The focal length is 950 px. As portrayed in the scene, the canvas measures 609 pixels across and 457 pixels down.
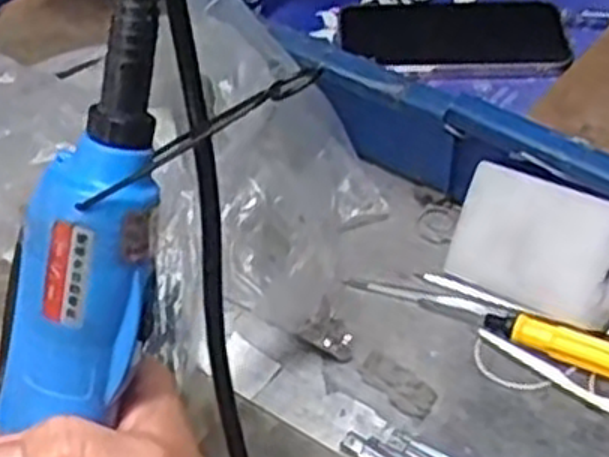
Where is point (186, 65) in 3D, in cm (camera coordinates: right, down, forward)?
(-3.9, -5.3, 31.6)

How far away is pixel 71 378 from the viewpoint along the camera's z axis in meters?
0.274

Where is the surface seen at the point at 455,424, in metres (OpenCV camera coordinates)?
(0.070, 0.091, 0.441)

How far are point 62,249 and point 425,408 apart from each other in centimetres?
23.9

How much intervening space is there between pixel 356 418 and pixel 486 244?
113 mm

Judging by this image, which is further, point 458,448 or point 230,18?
point 230,18

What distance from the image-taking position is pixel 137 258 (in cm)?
26.8

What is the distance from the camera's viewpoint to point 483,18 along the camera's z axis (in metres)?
0.633

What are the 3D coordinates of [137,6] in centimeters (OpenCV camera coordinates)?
(-4.4, -5.7, 24.9)

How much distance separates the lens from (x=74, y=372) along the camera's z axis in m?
0.274

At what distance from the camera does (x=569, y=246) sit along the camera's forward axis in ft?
1.517

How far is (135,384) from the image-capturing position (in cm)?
30.0

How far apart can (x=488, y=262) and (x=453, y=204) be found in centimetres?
5.9

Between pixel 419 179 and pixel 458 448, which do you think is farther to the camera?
pixel 419 179

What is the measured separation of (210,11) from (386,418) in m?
0.227

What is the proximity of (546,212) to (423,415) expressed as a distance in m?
0.116

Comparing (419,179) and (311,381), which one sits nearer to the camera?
(311,381)

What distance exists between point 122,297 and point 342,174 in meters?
0.282

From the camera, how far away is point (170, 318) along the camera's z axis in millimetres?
442

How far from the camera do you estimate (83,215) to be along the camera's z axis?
0.255 metres

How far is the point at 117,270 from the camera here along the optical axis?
0.263 m
